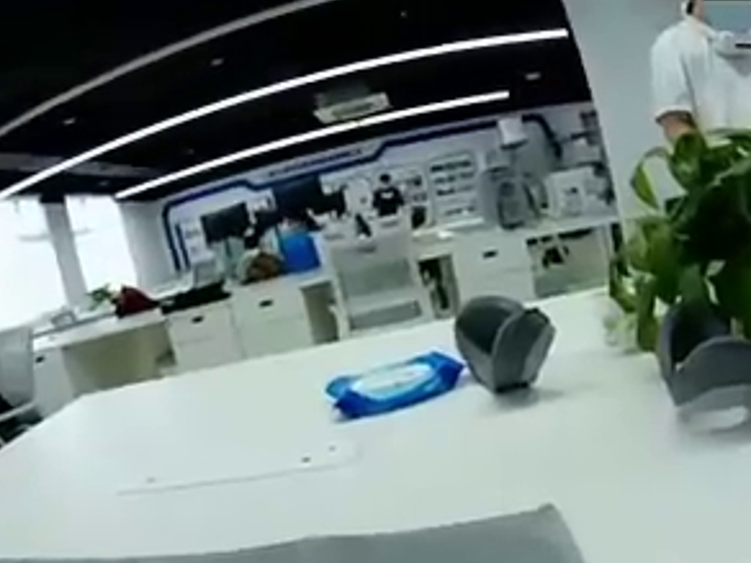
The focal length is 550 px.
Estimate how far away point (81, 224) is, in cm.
559.9
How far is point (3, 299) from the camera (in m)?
5.202
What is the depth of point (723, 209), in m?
0.399
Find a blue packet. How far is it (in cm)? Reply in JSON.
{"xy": [376, 392], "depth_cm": 70.0}
